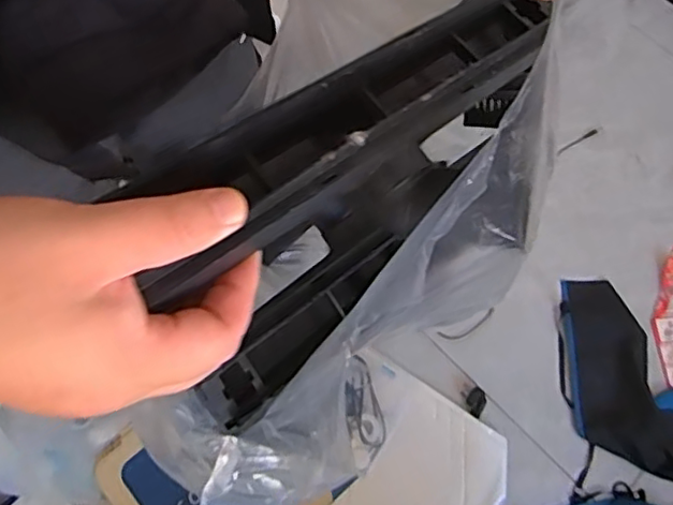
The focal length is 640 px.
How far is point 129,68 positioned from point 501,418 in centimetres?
99.1

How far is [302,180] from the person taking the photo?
0.254 metres

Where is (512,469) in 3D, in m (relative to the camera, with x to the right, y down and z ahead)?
(0.290, 0.340, 1.113)

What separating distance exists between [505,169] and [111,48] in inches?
6.99

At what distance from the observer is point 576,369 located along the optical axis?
1152 millimetres

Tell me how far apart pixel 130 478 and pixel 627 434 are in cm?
81.6

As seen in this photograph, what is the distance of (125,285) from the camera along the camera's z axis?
21.6 centimetres

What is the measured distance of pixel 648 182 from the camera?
122.4cm

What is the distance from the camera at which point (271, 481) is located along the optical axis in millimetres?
299

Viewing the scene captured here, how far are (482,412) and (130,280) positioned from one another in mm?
990

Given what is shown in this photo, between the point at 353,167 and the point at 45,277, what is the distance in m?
0.123

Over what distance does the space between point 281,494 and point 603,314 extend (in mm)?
990

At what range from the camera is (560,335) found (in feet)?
3.808

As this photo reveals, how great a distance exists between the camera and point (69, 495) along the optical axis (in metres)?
1.110

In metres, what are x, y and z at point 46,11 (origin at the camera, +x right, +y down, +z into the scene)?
(-0.127, -0.107, 0.268)

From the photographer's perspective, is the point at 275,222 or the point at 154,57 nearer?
the point at 275,222

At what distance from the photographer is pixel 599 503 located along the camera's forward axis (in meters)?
1.103

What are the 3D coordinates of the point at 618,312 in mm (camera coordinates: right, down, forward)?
(503, 96, 1156)

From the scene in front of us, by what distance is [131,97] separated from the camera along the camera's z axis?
0.279 metres
